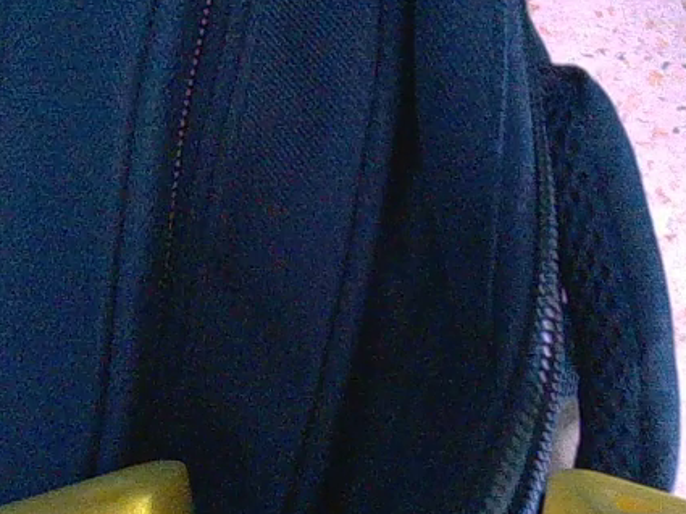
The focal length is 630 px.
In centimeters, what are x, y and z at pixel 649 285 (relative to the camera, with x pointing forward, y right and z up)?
(11.1, 5.5, -0.5)

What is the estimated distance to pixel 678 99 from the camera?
165 mm

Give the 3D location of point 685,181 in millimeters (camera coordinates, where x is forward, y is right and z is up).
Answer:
(164, 91, 20)

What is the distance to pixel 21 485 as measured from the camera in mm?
99

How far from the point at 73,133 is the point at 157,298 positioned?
30mm

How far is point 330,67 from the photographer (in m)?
0.10

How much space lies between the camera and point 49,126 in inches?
4.05

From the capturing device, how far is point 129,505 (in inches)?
2.98

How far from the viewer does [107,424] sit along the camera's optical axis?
0.325 feet

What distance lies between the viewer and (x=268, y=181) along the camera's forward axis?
10.3 cm

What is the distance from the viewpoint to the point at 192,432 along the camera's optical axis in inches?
4.05

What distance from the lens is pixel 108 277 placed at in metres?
0.10

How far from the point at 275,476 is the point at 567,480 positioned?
0.146ft

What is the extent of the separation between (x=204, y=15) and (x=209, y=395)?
0.06 m

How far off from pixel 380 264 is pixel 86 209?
0.156 feet

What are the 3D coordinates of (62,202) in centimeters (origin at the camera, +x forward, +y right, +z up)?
(10.1, -4.5, 0.9)

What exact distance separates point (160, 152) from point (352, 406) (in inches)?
2.01

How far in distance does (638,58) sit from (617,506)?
0.13 m
